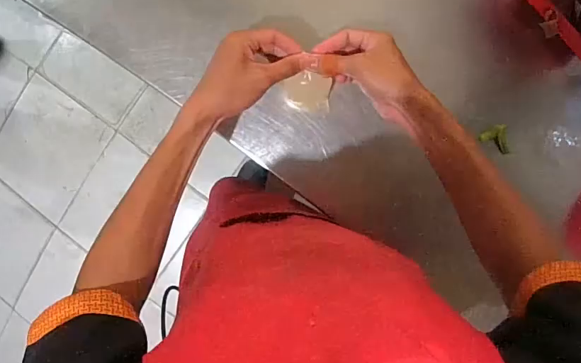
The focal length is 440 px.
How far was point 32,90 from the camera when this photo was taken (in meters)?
1.382

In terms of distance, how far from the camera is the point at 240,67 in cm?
41.3

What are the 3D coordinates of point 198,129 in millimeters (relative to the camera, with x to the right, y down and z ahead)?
(-86, -50, 405)

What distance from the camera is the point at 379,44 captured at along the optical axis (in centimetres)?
43.6

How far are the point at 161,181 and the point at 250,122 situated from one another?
0.183 meters

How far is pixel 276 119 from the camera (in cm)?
54.2

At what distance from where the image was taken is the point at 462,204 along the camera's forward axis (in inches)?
16.11

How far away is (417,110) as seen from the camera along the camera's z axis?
41.2cm

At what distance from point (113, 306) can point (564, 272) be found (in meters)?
0.390

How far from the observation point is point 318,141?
1.777 feet

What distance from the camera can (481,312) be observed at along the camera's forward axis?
554 millimetres

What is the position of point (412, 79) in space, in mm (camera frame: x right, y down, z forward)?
(120, -102, 411)

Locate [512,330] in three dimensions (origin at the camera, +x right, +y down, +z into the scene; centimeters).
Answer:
(20.2, 12.5, 33.7)

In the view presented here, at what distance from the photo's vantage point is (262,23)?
0.524m
